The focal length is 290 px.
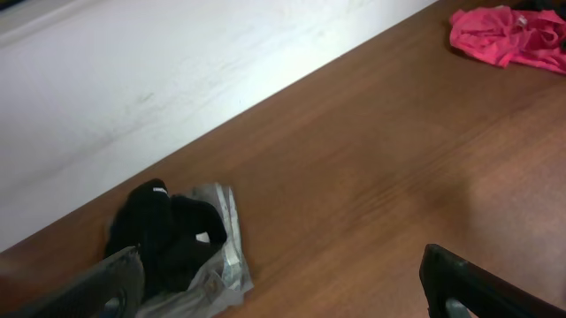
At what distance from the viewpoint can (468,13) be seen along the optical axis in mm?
765

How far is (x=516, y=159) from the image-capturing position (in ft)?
1.76

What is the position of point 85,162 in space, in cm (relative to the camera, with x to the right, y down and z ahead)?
(-44.1, 0.5, 63.2)

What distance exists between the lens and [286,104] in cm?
74.9

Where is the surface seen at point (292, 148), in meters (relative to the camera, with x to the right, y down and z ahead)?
(0.020, -0.025, 0.663)

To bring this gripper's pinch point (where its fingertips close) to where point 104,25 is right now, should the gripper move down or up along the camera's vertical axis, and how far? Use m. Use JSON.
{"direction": "up", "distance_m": 0.266}

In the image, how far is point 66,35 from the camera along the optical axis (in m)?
0.47

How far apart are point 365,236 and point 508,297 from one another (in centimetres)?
47.8

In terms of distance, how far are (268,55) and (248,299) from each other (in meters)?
0.53

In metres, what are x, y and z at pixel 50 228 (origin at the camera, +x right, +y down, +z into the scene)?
(-0.558, 0.165, 0.681)

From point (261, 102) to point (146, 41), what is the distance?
316 mm

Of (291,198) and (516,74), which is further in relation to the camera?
(516,74)

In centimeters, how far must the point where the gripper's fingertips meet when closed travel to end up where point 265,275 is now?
45.4

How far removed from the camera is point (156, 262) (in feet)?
1.57

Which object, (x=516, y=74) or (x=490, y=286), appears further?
(x=516, y=74)

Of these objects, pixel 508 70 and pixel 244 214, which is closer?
pixel 244 214

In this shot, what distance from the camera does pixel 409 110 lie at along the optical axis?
2.146 feet

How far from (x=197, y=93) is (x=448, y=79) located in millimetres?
596

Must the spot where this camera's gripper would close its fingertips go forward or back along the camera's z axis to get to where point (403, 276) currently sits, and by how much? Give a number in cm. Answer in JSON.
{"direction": "forward", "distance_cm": 37.1}

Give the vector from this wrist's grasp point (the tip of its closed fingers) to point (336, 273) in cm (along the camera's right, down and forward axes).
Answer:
(9.1, 16.1, 39.5)

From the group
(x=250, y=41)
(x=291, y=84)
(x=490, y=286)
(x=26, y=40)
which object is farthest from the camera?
(x=291, y=84)

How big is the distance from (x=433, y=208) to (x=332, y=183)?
7.55 inches

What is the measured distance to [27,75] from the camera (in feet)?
1.58

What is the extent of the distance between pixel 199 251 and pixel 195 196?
0.12m

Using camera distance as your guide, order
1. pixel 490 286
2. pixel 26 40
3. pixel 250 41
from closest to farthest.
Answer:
pixel 490 286, pixel 26 40, pixel 250 41

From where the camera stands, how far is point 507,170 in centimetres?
52.8

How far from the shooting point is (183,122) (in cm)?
69.6
